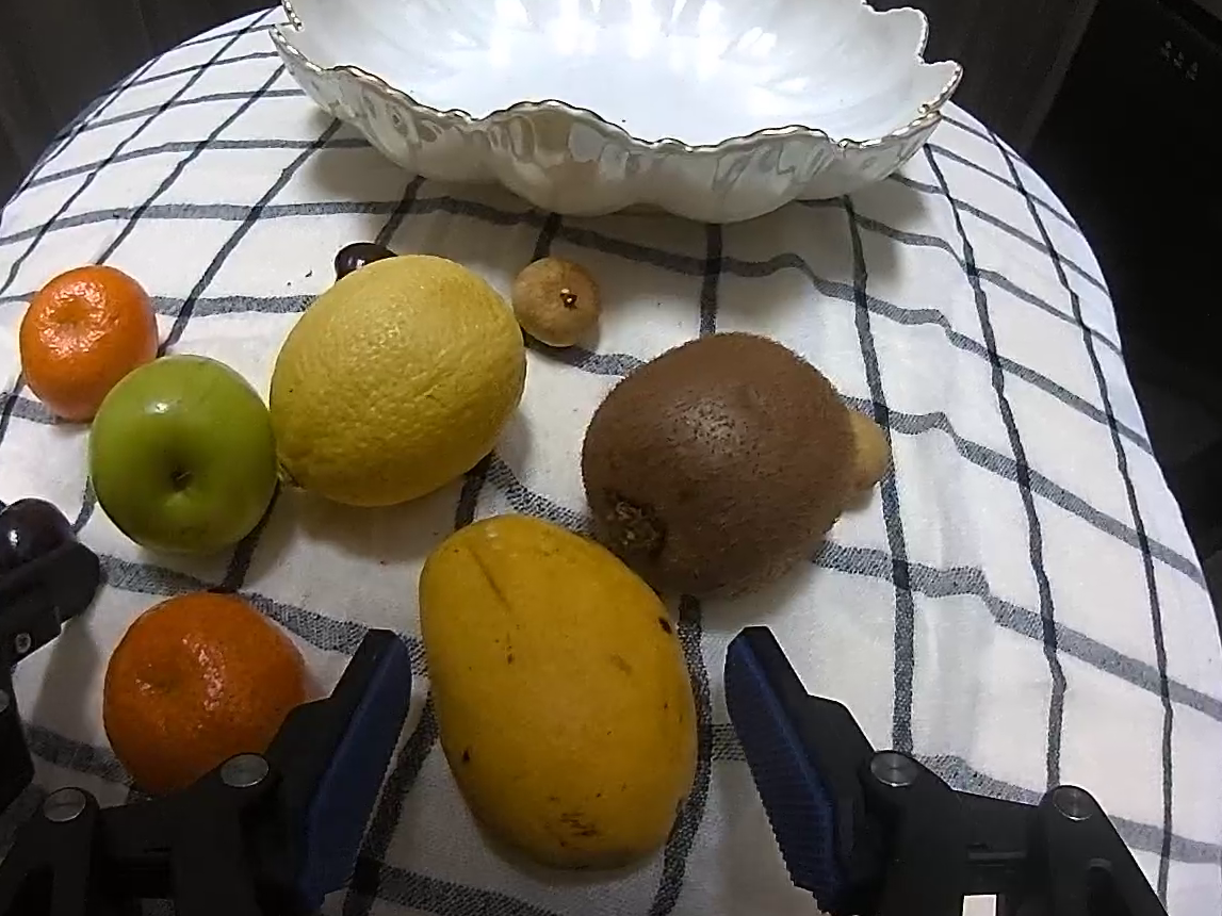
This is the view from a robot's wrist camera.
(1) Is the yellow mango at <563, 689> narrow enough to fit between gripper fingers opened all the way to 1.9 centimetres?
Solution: No
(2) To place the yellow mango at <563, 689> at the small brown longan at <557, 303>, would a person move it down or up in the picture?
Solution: Up
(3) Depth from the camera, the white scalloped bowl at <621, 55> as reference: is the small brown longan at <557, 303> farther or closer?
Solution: Closer
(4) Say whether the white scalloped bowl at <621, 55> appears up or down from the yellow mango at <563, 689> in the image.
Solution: Up
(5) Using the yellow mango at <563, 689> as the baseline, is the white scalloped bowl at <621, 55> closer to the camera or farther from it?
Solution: Farther
